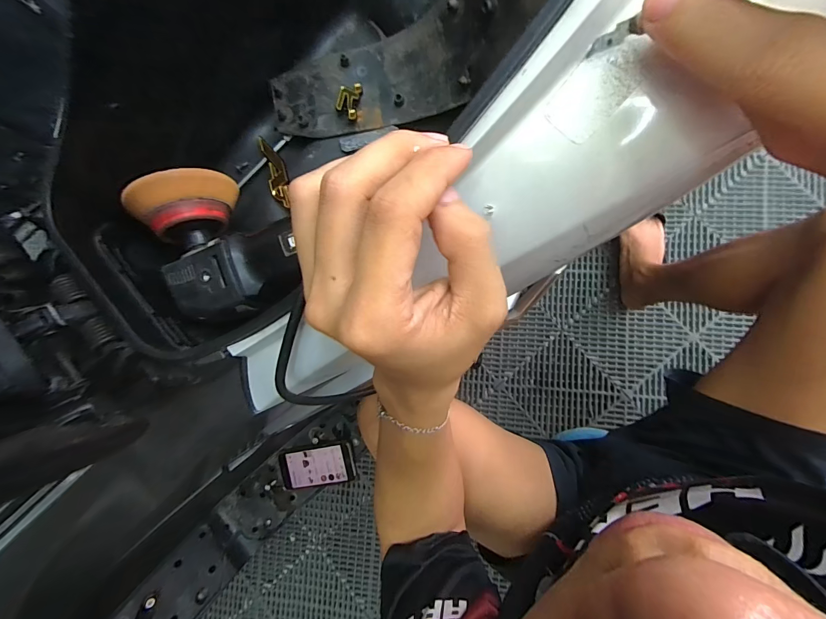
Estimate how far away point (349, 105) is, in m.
0.360
